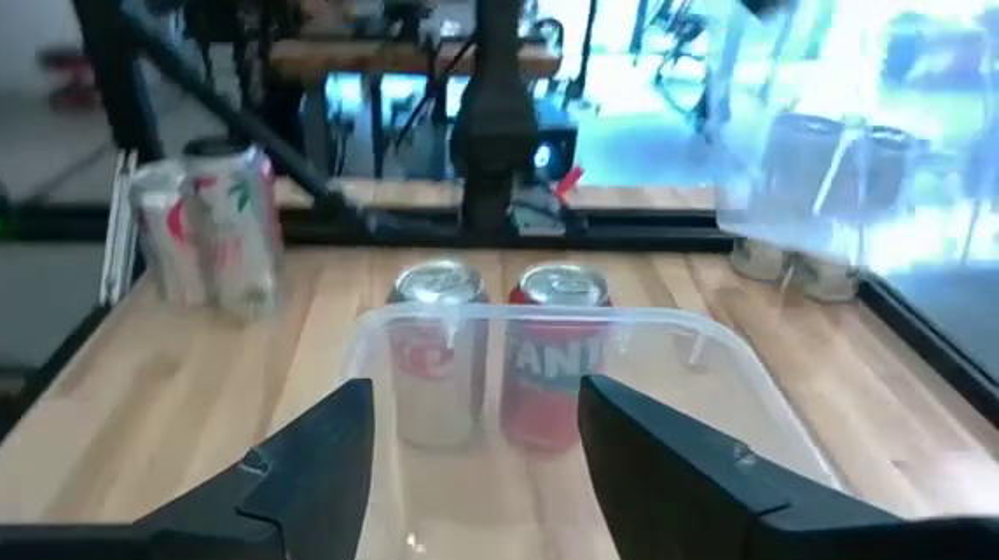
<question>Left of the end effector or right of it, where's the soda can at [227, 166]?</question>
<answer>Looks like left.</answer>
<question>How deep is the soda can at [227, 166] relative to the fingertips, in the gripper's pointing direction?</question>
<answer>0.354 m or so.</answer>
